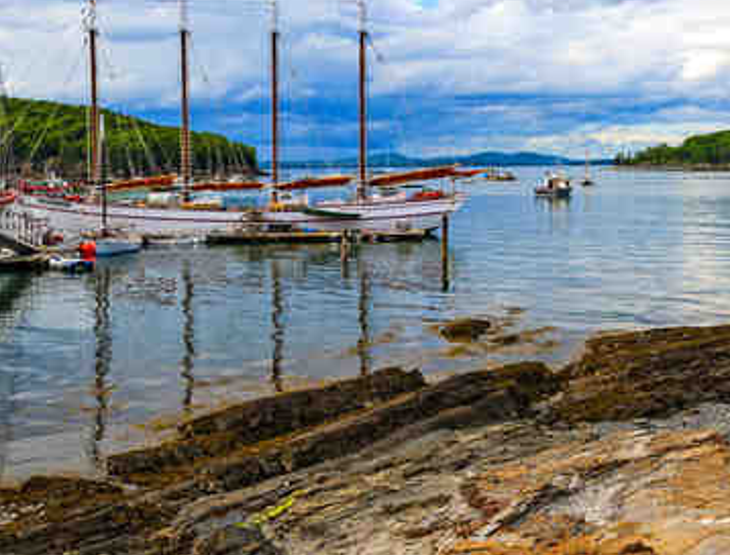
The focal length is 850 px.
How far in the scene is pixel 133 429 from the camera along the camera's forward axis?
18424mm

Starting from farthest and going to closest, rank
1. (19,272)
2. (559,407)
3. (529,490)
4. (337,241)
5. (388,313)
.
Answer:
(337,241) → (19,272) → (388,313) → (559,407) → (529,490)

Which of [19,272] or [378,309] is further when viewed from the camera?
[19,272]

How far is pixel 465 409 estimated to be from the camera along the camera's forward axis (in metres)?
17.3

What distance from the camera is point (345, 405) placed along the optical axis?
59.6ft

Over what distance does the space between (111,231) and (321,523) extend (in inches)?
2255

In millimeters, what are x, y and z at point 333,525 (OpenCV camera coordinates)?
(-427, 3223, 11432)

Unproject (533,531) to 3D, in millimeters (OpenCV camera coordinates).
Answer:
(1943, 2935, 10292)

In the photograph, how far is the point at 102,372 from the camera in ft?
78.4

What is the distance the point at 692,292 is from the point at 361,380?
2693 centimetres

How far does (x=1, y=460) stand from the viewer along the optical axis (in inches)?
643

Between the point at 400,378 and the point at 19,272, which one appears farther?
the point at 19,272

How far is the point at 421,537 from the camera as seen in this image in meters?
10.6

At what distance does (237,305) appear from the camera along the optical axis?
3711 centimetres

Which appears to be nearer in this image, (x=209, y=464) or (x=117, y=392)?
(x=209, y=464)

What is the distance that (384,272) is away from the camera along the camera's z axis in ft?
166

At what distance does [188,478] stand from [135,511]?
69.0 inches

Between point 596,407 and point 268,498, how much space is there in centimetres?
826

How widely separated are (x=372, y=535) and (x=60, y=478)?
21.0 ft

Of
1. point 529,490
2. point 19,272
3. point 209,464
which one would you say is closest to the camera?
point 529,490

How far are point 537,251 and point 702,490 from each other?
52.8 m

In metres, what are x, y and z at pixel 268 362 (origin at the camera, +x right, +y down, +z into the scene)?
(-2.91, 2.51, 25.64)

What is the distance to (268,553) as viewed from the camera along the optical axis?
1064 cm
